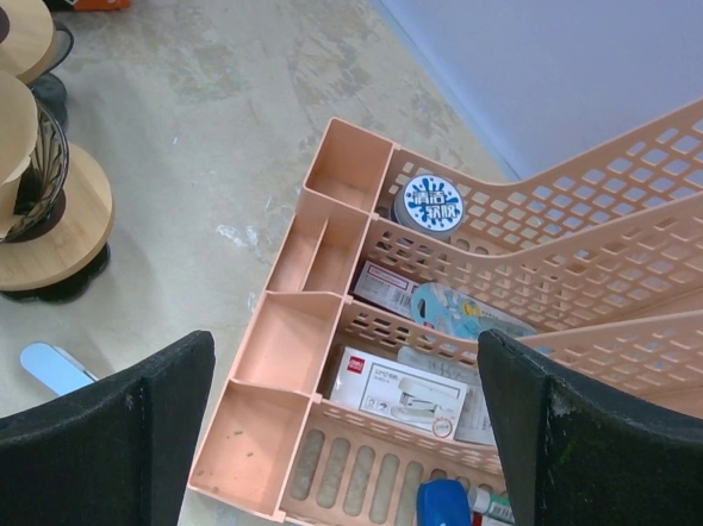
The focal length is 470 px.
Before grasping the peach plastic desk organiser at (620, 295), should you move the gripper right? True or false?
True.
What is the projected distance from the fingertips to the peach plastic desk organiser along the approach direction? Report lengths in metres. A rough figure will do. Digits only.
0.17
